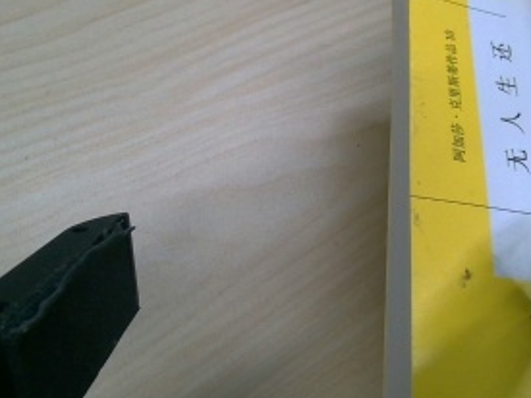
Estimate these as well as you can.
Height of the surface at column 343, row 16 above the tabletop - 0.0 in
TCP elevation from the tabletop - 1.4 in
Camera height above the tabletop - 5.5 in
